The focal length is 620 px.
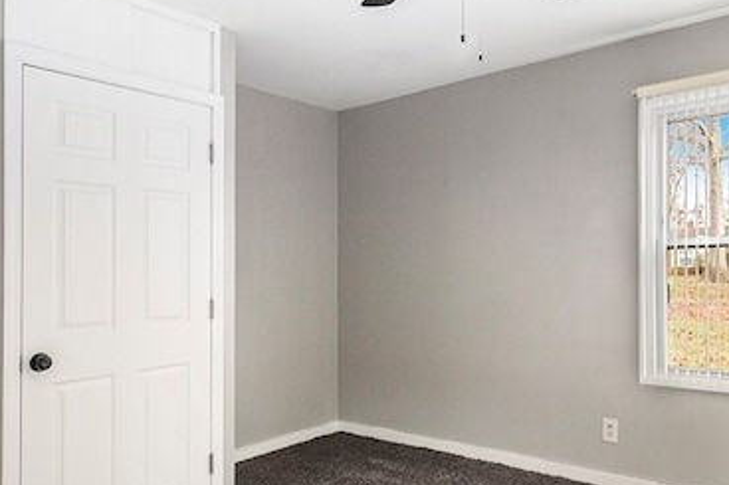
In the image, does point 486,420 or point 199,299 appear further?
point 486,420

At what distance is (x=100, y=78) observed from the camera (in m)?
2.78

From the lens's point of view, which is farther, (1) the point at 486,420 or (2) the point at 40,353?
(1) the point at 486,420

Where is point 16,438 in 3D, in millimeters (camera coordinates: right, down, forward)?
(-1332, 762, 2445)

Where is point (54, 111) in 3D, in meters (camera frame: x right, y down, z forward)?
(-1.24, -0.52, 2.64)

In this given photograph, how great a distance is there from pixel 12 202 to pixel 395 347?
8.78ft

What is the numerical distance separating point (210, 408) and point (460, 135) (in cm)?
232

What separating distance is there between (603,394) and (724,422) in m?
0.63

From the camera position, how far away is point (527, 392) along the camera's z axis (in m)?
3.69

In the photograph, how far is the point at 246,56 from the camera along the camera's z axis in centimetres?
376

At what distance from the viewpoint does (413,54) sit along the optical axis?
366 cm

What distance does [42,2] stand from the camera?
8.71 feet

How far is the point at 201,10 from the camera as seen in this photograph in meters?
3.11

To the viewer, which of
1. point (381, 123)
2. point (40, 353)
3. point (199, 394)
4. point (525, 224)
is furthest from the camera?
point (381, 123)

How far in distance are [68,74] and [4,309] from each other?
0.99 meters

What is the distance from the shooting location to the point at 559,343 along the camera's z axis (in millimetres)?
3555

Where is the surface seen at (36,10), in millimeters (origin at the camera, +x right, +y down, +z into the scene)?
(-1296, -916, 2635)

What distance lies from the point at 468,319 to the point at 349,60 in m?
1.80

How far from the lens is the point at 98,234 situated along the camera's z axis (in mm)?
2738

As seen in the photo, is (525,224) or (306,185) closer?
(525,224)

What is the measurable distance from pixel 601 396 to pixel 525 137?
63.5 inches

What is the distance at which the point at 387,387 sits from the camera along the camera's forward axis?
4.49m

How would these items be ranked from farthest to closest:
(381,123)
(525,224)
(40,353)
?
(381,123)
(525,224)
(40,353)
